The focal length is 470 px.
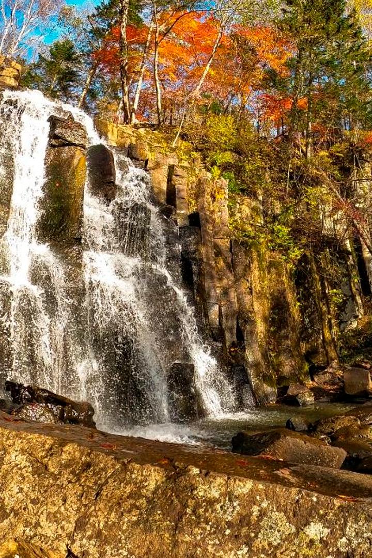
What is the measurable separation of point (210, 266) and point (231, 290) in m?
1.35

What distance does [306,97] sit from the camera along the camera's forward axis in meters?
26.5

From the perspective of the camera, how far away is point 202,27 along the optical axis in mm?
31109

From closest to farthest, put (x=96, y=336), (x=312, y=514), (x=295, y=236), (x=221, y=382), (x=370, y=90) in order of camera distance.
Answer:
(x=312, y=514), (x=96, y=336), (x=221, y=382), (x=295, y=236), (x=370, y=90)

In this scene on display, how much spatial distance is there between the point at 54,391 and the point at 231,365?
20.7 ft

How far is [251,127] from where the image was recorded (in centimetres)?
2664

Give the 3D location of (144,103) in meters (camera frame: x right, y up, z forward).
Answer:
(-3.27, 13.83, 36.94)

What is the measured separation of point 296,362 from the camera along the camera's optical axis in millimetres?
18203

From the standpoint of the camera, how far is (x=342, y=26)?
23719 mm

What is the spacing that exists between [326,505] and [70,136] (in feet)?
49.1

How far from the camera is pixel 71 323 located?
11.9m

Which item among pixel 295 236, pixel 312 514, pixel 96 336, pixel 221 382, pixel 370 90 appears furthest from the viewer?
pixel 370 90

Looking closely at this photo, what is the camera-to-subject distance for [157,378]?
1248 centimetres

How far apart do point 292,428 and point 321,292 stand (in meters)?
12.2

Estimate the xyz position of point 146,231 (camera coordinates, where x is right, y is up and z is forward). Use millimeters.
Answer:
(-1378, 1688, 16594)

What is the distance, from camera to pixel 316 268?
22109 millimetres

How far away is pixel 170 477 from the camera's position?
297cm

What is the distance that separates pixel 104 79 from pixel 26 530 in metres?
39.2

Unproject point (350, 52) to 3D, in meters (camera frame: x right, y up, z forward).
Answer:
(8.64, 11.91, 24.75)

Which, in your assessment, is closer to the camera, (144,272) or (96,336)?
(96,336)

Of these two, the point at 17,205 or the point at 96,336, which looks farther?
the point at 17,205

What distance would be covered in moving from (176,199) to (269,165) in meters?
8.32

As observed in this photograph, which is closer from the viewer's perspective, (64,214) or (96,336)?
(96,336)
